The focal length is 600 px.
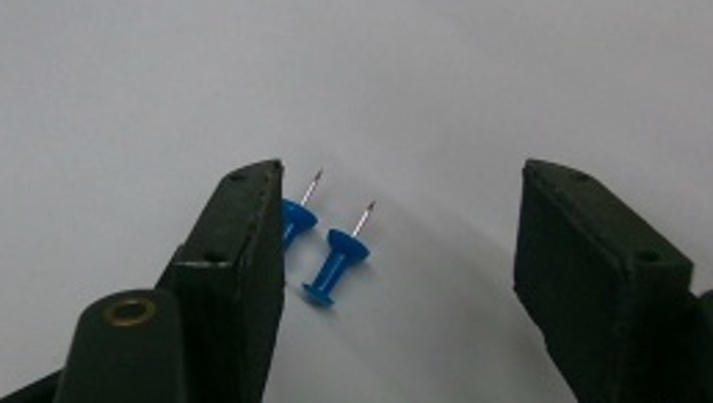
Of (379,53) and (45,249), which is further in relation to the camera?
(379,53)

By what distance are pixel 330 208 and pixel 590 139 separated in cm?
6.0

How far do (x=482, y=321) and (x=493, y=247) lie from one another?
0.016m

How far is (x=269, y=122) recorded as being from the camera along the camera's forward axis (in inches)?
5.37

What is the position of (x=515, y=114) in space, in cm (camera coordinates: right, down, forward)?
(3.6, -2.0, 13.6)

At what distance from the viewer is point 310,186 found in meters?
0.129

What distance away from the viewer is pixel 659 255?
0.226ft

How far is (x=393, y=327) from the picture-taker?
11.6 cm

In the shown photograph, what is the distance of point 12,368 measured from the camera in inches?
4.47

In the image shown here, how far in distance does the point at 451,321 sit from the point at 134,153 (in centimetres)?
7.8

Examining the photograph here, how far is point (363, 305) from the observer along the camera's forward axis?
0.388 ft

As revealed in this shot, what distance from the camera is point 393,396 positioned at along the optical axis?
0.111 m

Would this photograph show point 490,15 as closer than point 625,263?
No

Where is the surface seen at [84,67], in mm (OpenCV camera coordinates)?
(-67, -33, 144)

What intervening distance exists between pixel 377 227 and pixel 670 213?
2.40 inches

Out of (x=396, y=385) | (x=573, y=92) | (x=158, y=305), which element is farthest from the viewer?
(x=573, y=92)

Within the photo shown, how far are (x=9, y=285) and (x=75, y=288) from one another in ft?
0.045

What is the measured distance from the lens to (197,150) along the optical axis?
13.4cm

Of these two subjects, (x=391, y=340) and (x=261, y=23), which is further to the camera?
(x=261, y=23)

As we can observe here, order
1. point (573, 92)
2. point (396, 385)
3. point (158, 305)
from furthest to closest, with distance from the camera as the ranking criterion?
point (573, 92)
point (396, 385)
point (158, 305)

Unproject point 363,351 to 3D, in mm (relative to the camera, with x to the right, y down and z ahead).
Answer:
(1, 28, 114)

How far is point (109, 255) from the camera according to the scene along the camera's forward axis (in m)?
0.123
